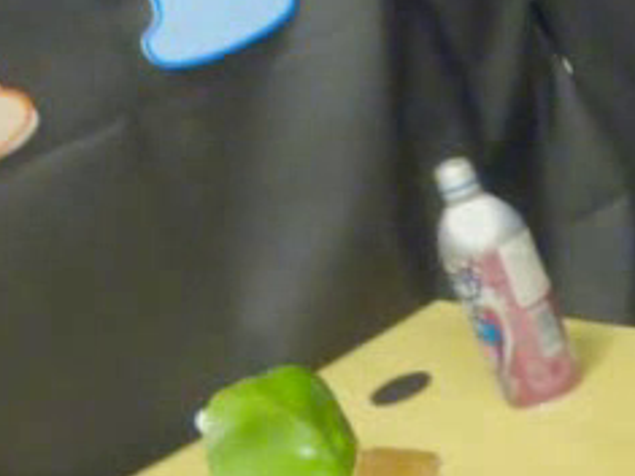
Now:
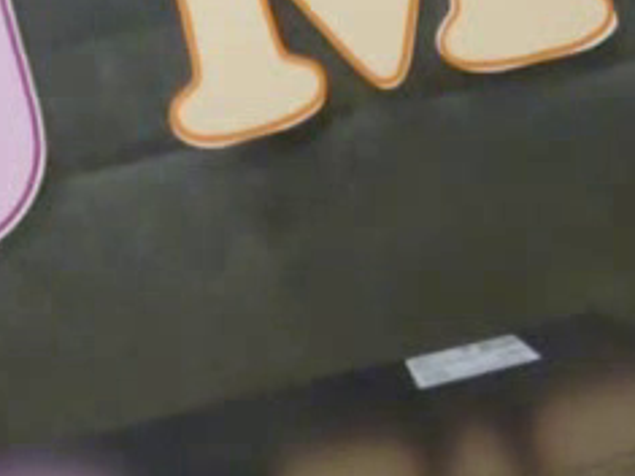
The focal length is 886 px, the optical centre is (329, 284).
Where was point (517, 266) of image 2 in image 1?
[2, 339]
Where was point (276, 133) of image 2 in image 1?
out of view
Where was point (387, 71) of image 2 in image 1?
out of view
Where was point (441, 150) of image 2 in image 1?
out of view
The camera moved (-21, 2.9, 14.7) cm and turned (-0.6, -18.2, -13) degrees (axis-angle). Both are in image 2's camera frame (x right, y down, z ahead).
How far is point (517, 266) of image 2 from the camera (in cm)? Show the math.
Match in image 1: (2, 339)
Lens distortion: too large to triangulate
Depth by eye ≈ 69.7 cm
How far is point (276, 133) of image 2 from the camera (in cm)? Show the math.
Match in image 1: out of view, so can't triangulate
Depth by eye ≈ 66.6 cm
